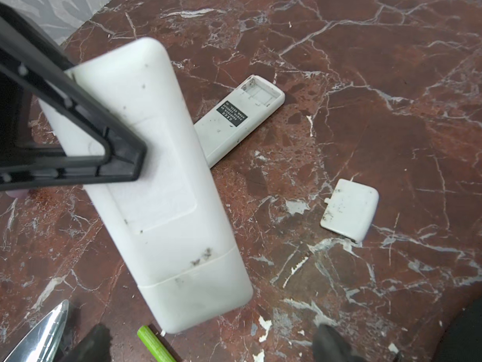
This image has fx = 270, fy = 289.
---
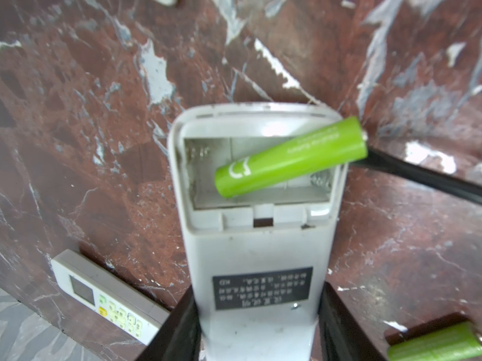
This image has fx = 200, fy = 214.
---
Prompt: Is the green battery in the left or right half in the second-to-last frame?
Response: left

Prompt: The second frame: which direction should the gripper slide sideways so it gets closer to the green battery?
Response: right

